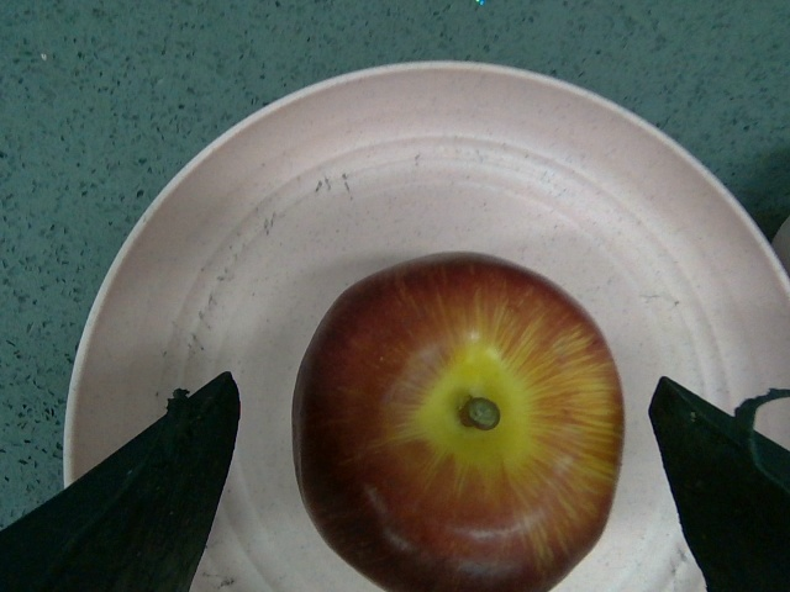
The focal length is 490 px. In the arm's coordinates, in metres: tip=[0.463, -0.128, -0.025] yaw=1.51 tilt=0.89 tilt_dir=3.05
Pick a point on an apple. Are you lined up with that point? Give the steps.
Apple: at (459, 400)
Where the gripper would land if lowered vertically: (443, 393)
Offset right in the image ≈ 0.001 m
Offset up in the image ≈ -0.003 m
Image right, in the arm's axes = (cos(yaw), sin(yaw)) = (cos(1.51), sin(1.51)) = (0.061, 0.998)
Image up, in the arm's axes = (-sin(yaw), cos(yaw)) = (-0.998, 0.061)
Move = offset right × image right + offset up × image up = 0.001 × (0.061, 0.998) + (-0.003) × (-0.998, 0.061) = (0.003, 0.001) m
Target = tip + move = (0.463, -0.128) + (0.003, 0.001) = (0.466, -0.127) m
Distance to move = √(0.003² + 0.001²) = 0.003 m
Lined up (within 0.02 m)? 0.003 < 0.02, so yes
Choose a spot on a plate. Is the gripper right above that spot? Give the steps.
Plate: at (379, 167)
Where the gripper would land if lowered vertically: (443, 393)
Offset right in the image ≈ -0.014 m
Offset up in the image ≈ 0.086 m
Image right, in the arm's axes = (cos(yaw), sin(yaw)) = (cos(1.51), sin(1.51)) = (0.061, 0.998)
Image up, in the arm's axes = (-sin(yaw), cos(yaw)) = (-0.998, 0.061)
Move = offset right × image right + offset up × image up = -0.014 × (0.061, 0.998) + 0.086 × (-0.998, 0.061) = (-0.087, -0.009) m
Target = tip + move = (0.463, -0.128) + (-0.087, -0.009) = (0.376, -0.137) m
Distance to move = √((-0.087)² + (-0.009)²) = 0.087 m
Lined up (within 0.02 m)? 0.087 ≥ 0.02, so no
